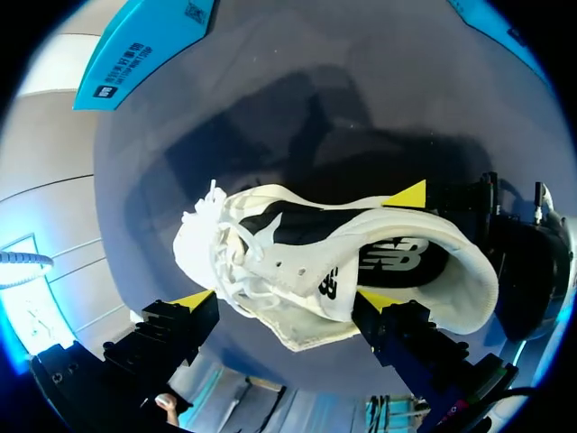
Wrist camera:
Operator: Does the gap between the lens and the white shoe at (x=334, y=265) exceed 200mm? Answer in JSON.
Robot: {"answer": false}
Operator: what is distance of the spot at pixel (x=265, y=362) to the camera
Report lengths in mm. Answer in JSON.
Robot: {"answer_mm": 272}
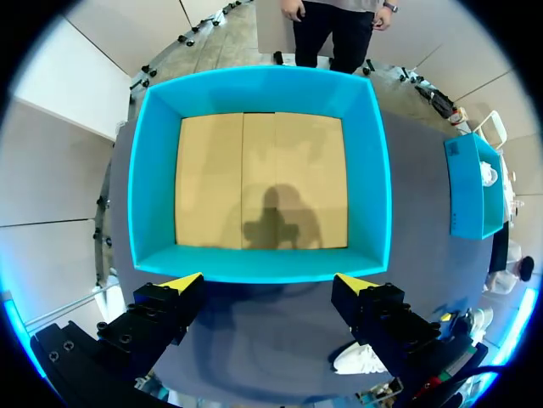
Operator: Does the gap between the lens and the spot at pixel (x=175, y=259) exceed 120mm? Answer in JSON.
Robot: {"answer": true}
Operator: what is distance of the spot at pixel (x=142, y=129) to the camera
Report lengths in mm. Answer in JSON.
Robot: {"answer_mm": 214}
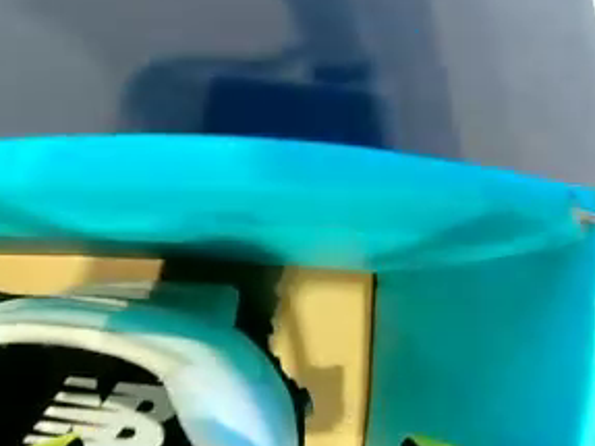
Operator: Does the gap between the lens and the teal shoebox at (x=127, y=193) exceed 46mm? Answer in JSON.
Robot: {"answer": true}
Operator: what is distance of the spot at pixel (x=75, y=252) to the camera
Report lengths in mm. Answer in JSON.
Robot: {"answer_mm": 163}
